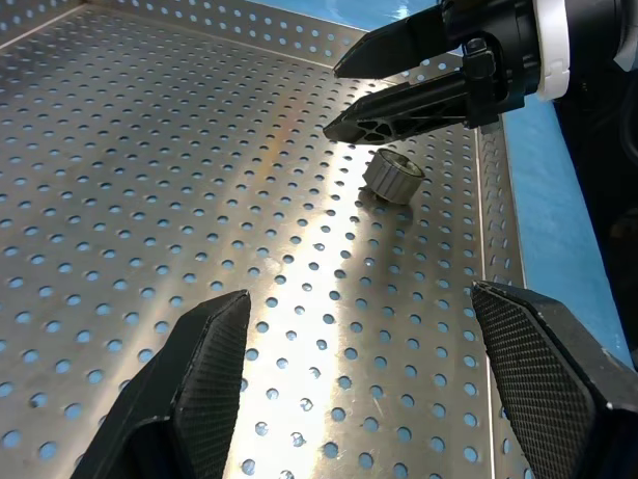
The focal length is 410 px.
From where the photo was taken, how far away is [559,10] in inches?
6.67

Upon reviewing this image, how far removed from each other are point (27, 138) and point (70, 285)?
0.421 ft

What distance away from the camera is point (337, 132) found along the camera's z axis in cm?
24.3

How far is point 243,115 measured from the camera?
1.029 feet

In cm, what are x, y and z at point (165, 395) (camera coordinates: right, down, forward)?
(-2.4, 2.5, 6.4)

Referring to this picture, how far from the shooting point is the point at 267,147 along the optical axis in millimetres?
292

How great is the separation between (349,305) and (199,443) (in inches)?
5.93

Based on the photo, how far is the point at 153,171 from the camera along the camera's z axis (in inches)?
10.22

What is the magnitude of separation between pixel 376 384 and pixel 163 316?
0.11 m

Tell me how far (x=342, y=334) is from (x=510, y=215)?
0.414 feet

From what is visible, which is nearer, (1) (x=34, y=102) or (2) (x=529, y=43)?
(2) (x=529, y=43)

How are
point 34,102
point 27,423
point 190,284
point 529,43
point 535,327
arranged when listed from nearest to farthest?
point 535,327 → point 27,423 → point 529,43 → point 190,284 → point 34,102

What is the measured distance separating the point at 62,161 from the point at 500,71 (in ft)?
0.84

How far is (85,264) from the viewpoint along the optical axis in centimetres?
20.8

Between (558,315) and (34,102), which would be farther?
(34,102)

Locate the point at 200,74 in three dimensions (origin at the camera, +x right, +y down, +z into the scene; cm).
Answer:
(-10.0, -14.0, 34.6)

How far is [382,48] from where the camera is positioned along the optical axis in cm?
23.4

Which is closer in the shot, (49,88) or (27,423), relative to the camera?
(27,423)

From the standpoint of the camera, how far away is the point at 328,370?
0.19m

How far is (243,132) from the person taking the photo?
299 millimetres

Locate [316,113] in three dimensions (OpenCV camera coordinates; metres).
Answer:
(-0.002, -0.101, 0.331)

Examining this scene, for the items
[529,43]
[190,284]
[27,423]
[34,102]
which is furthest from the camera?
[34,102]
